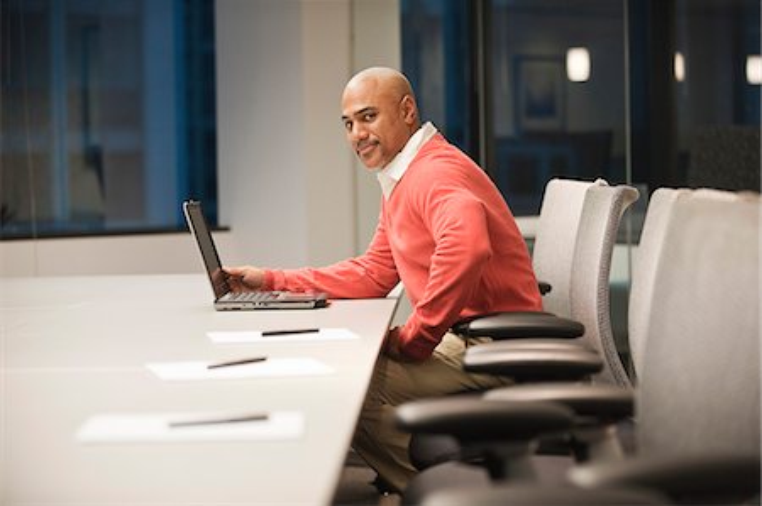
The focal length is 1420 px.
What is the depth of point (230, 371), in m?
2.766
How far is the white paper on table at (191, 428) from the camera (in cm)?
217.0
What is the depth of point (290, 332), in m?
3.395
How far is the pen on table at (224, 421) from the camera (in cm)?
221.1
